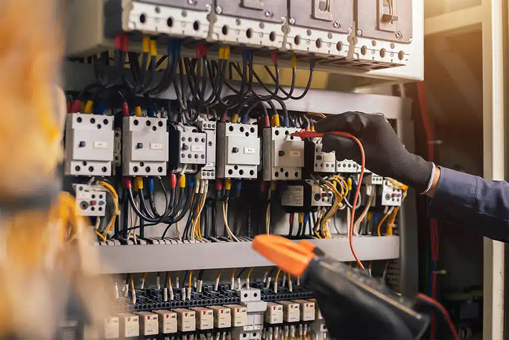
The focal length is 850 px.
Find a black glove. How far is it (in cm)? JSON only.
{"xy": [375, 147], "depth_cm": 126.1}
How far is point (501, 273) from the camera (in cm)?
135.1
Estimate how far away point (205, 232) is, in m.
1.345
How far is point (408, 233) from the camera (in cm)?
149.1
